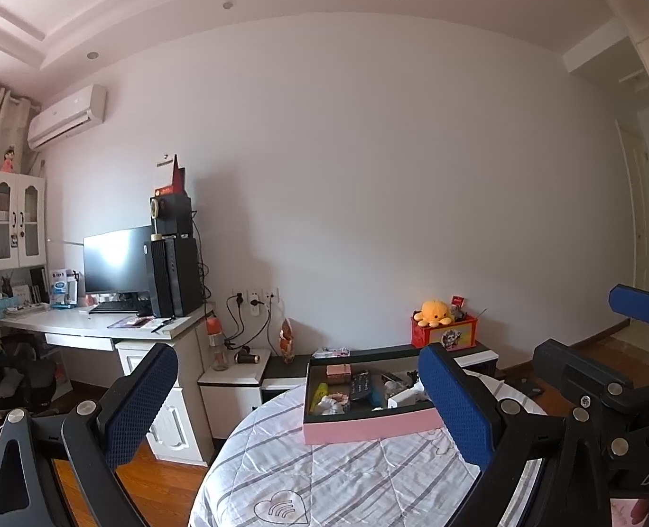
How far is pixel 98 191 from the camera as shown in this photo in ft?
4.84

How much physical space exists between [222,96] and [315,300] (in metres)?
1.33

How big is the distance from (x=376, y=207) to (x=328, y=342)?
0.78 metres

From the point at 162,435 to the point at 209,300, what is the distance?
0.79 meters

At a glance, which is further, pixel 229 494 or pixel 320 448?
pixel 320 448

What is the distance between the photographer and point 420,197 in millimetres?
1554

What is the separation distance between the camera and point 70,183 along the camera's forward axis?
57.49 inches

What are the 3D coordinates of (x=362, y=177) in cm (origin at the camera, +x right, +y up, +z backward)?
(21.3, 46.4, -153.6)

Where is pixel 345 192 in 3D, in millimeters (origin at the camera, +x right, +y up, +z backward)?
(117, 380, -1536)

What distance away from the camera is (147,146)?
4.841 feet

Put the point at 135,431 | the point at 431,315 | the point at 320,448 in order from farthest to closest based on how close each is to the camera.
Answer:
the point at 431,315, the point at 320,448, the point at 135,431

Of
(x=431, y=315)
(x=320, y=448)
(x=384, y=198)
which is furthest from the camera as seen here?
(x=384, y=198)

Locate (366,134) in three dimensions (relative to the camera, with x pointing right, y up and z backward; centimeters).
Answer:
(24.8, 72.5, -152.4)

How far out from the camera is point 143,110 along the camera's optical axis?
1.46 metres

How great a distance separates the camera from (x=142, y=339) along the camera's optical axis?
99.8cm

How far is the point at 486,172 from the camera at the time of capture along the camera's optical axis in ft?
5.13

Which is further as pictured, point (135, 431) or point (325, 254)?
point (325, 254)

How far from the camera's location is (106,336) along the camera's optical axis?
978 mm

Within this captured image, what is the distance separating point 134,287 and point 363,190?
136.8 centimetres

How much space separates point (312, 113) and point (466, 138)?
95.6 cm

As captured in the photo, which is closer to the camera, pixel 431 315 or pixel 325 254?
pixel 431 315

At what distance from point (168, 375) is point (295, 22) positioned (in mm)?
2147

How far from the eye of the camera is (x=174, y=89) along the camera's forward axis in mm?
1458
